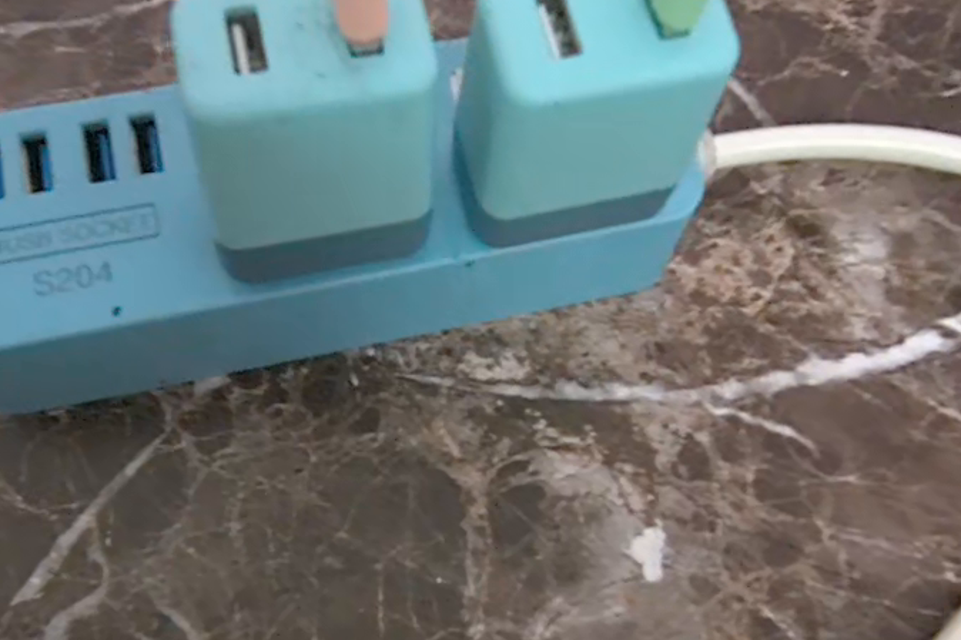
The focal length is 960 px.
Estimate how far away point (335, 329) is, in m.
0.206
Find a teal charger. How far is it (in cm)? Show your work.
Position in the image: (311, 117)
Opposite edges: (193, 140), (436, 99)
Apparent size = sqrt((436 - 193)**2 + (140 - 99)**2) = 246 px
Physical size ~ 3.8 cm
Depth = focal length * physical size / apparent size = 960 * 3.8 / 246 = 14.8 cm
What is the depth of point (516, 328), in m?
0.222
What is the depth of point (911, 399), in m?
0.223
